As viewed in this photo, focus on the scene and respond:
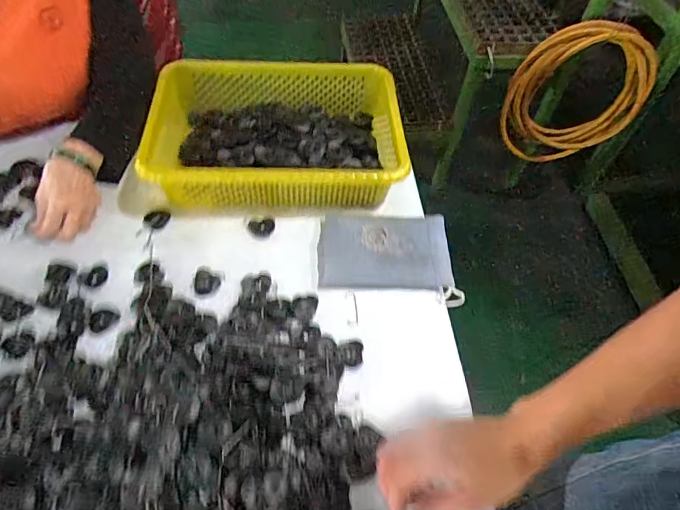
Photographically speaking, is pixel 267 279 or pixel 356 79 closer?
pixel 267 279

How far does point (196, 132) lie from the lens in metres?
0.70

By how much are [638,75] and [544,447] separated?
1.23 metres

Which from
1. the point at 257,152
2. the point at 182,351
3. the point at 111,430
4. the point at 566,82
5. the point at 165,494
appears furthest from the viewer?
the point at 566,82

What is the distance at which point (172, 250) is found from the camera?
61.1 centimetres

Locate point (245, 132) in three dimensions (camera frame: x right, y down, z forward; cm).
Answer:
(-14.5, -19.0, 71.9)

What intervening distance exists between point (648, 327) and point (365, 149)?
45.8cm

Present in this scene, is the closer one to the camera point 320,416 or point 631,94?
point 320,416

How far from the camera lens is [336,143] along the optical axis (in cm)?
70.1

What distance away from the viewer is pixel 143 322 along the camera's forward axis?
0.55m

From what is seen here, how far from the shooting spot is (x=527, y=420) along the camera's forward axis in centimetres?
35.1

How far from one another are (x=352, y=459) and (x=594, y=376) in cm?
24.8

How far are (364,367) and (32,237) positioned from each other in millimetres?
459

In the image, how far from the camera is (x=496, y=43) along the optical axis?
121.9 centimetres

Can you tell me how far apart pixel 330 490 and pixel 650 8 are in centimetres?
143.3

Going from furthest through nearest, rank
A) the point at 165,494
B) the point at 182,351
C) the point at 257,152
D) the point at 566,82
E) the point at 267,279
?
the point at 566,82 > the point at 257,152 > the point at 267,279 > the point at 182,351 > the point at 165,494

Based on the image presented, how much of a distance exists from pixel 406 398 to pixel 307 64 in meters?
0.52

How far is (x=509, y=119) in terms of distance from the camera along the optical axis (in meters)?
1.32

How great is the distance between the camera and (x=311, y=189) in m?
0.61

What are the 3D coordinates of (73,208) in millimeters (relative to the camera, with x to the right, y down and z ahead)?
(-333, -58, 581)

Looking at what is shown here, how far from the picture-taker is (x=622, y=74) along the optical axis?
3.979 feet

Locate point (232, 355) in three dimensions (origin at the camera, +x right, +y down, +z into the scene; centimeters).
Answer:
(-12.0, 11.3, 52.0)
